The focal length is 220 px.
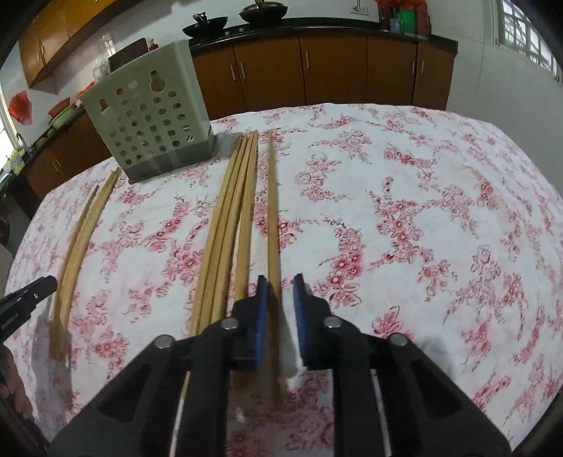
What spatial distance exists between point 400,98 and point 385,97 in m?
0.128

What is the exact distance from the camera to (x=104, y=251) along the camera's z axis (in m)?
0.171

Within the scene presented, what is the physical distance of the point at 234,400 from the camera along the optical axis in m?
0.092

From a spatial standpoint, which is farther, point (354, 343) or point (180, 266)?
point (180, 266)

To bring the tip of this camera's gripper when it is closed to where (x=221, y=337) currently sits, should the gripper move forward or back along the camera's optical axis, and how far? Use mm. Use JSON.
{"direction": "back", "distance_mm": 59}

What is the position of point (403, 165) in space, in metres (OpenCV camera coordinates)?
(0.131, -0.068, 0.196)

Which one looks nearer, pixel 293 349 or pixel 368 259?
pixel 293 349

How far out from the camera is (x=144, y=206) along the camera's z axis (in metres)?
0.203

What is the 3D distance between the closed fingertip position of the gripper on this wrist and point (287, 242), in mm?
37

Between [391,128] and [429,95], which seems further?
[429,95]

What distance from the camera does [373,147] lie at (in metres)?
0.219

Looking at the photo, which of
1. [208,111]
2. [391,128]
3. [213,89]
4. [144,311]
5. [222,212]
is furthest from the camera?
[208,111]

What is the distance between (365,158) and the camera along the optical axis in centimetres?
20.8

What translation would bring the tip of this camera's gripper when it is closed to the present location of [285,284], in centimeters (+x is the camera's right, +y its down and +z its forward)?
(0.3, -0.2, 0.6)

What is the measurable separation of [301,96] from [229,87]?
1.489 ft

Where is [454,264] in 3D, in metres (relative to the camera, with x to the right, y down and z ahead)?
(0.130, 0.026, 0.121)

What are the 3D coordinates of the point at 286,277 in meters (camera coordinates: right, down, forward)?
(0.004, 0.031, 0.138)

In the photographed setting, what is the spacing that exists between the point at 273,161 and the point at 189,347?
18.9 cm

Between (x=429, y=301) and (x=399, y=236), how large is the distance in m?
0.054

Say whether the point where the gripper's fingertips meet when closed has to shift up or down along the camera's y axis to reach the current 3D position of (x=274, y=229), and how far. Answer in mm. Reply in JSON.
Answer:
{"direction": "up", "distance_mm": 37}

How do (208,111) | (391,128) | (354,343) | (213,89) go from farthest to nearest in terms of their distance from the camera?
1. (208,111)
2. (213,89)
3. (391,128)
4. (354,343)

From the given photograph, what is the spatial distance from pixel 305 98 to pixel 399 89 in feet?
2.252

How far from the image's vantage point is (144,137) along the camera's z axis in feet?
0.636

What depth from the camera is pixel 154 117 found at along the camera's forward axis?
0.587 feet

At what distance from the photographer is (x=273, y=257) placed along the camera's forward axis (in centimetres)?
14.7

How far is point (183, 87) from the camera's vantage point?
0.162m
